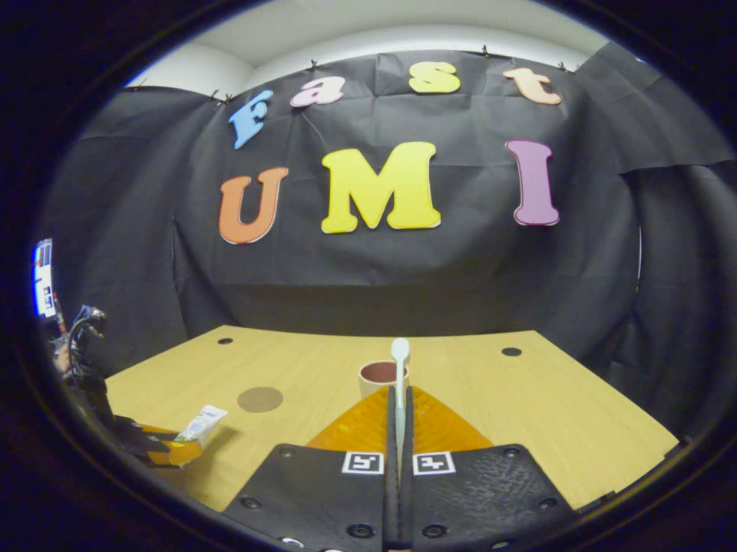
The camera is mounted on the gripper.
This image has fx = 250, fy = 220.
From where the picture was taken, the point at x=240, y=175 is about 30.8 inches away.
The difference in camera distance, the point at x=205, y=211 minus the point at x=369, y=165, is 5.6 inches.
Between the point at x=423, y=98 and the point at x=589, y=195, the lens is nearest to the point at x=589, y=195.
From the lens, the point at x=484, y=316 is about 25.9 inches away.
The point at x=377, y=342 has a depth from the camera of 26.5 inches.
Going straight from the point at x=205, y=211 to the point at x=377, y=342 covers 34.8 inches.
